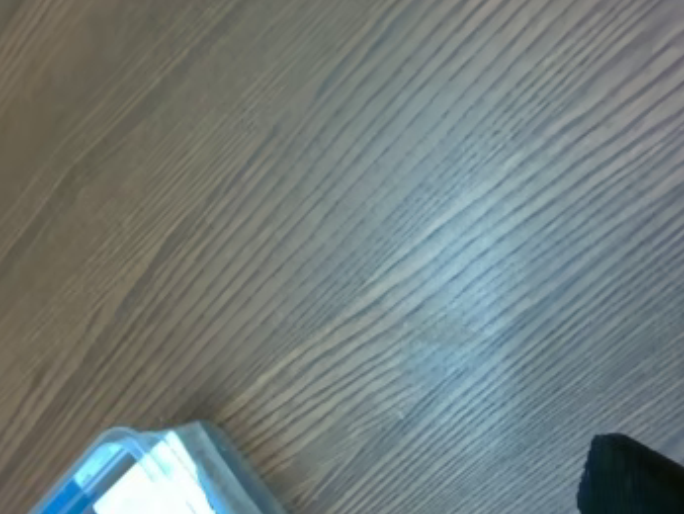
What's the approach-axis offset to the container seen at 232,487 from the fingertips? 22.3 cm
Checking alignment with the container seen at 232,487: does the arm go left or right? Left
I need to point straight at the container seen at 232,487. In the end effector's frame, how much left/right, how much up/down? Left by 2.3 cm and down by 23.5 cm
